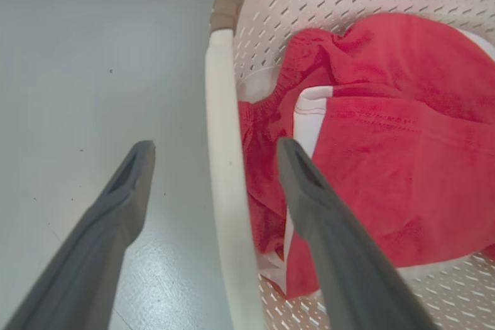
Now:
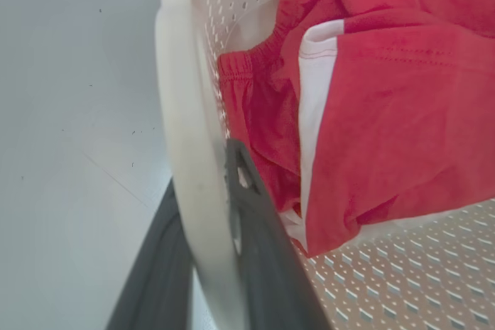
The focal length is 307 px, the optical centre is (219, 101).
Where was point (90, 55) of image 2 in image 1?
[86, 116]
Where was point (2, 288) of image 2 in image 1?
out of view
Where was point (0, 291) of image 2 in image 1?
out of view
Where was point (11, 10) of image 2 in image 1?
[11, 55]
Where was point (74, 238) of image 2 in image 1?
out of view
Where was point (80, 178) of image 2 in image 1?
[38, 263]
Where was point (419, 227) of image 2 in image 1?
out of view
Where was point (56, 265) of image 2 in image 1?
out of view
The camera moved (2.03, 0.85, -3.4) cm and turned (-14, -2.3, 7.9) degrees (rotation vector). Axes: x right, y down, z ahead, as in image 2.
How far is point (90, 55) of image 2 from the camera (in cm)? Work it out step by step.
In image 1: (86, 116)
Lens distortion: small
Corrected for the turn = (86, 116) rotated by (14, 2.3, -7.9) degrees = (97, 58)
Disparity in x = 97 − 90 = 7 px, too small to triangulate
Estimated depth ≈ 29.9 cm
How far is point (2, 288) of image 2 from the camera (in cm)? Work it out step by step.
In image 1: out of view, so can't triangulate
Estimated depth ≈ 30.7 cm
